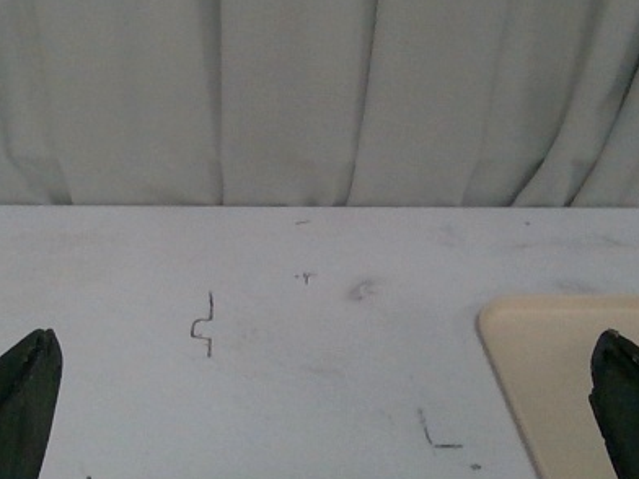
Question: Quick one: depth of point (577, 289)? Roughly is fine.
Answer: Its depth is about 22 inches.

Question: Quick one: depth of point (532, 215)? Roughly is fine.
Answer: Its depth is about 25 inches.

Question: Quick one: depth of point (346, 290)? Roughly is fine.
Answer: Its depth is about 21 inches.

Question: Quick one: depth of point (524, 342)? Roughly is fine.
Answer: Its depth is about 19 inches.

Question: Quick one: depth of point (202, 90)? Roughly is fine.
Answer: Its depth is about 21 inches.

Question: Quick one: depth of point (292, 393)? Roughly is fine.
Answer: Its depth is about 17 inches.

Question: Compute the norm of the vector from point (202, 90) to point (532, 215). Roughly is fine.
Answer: approx 13 inches

